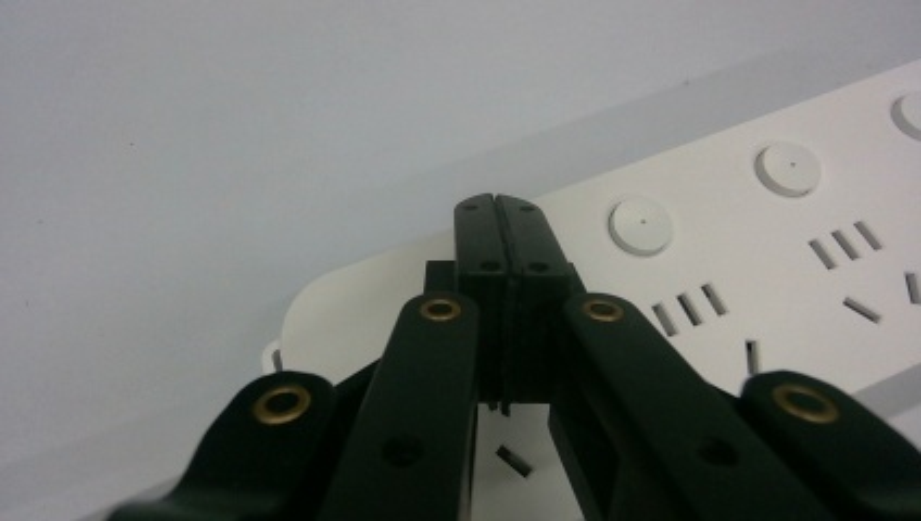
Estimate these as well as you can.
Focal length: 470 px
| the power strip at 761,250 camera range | 11.1 cm |
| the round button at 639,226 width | 1.5 cm |
